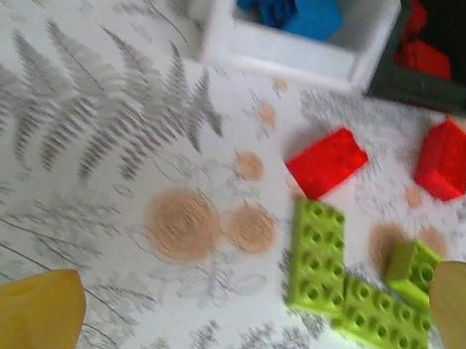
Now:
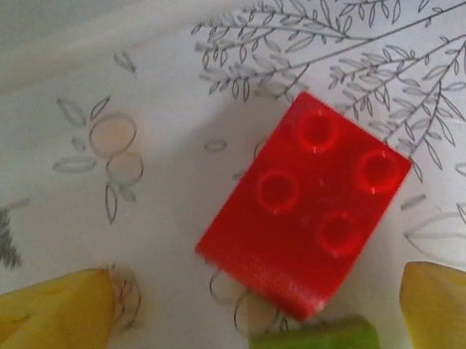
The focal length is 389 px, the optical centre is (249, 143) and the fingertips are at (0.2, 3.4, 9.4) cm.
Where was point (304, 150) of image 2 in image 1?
[342, 142]
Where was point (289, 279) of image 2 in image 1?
[327, 174]
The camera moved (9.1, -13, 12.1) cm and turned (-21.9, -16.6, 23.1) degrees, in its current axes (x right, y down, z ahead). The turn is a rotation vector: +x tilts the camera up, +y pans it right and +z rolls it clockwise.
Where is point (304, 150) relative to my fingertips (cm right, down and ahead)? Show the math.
Match in image 1: (342, 142)
Lens distortion: small
With the camera's turn undone = (342, 142) rotated by (21.9, 16.6, -23.1) degrees = (445, -96)
Disparity in y = -96 - 150 = -246 px
Pixels from centre = -96 - 143 = -239 px
Depth = (focal length * move down - pixels from centre * move ahead) / disparity = (389 * (-13) - (-239) * 12.1) / (-246) = (-5057 - (-2891.9)) / (-246) = -2165.1 / (-246) = 8.8 cm
Right of the camera = (x - centre x) * depth / focal length = (304 - 249) * 8.8 / 389 = 1.2 cm
Down from the camera = (y - centre y) * depth / focal length = (150 - 143) * 8.8 / 389 = 0.2 cm
Offset = (right, down, depth) - fingertips = (1.2, 0.2, 8.8) - (0.2, 3.4, 9.4) = (1.0, -3.2, -0.6) cm
Between the fingers? no
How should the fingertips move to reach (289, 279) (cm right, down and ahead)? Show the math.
Match in image 1: (327, 174)
Lens distortion: small
With the camera's turn undone = (327, 174) rotated by (21.9, 16.6, -23.1) degrees = (437, -47)
Disparity in y = -47 - 279 = -326 px
Pixels from centre = -47 - 143 = -190 px
Depth = (focal length * move down - pixels from centre * move ahead) / disparity = (389 * (-13) - (-190) * 12.1) / (-326) = (-5057 - (-2299)) / (-326) = -2758 / (-326) = 8.5 cm
Right of the camera = (x - centre x) * depth / focal length = (289 - 249) * 8.5 / 389 = 0.9 cm
Down from the camera = (y - centre y) * depth / focal length = (279 - 143) * 8.5 / 389 = 3.0 cm
Offset = (right, down, depth) - fingertips = (0.9, 3.0, 8.5) - (0.2, 3.4, 9.4) = (0.7, -0.4, -0.9) cm
Between the fingers? yes
